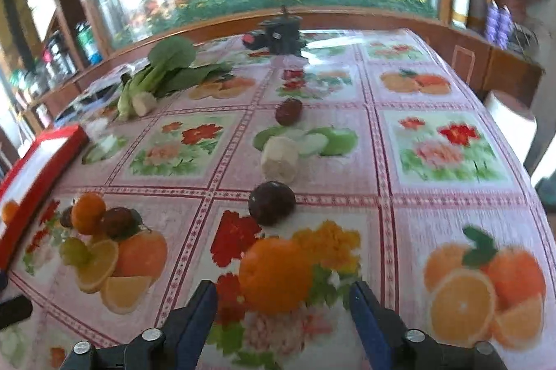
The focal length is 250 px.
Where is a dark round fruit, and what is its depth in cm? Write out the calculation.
Pixel: (272, 202)
Edge pixels: (250, 214), (291, 190)
Size in the image = sqrt((291 - 250)^2 + (214 - 190)^2) = 48 px
True size ≈ 2.8 cm
Depth = focal length * true size / size in the image = 250 * 2.8 / 48 = 14.6 cm
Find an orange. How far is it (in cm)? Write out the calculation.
Pixel: (274, 271)
Edge pixels: (275, 237), (275, 313)
Size in the image = 313 - 237 = 76 px
True size ≈ 3.6 cm
Depth = focal length * true size / size in the image = 250 * 3.6 / 76 = 11.8 cm
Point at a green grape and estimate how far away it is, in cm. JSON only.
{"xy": [75, 254], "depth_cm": 14.7}
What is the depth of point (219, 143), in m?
0.216
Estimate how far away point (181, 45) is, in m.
0.324
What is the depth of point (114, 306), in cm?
13.4
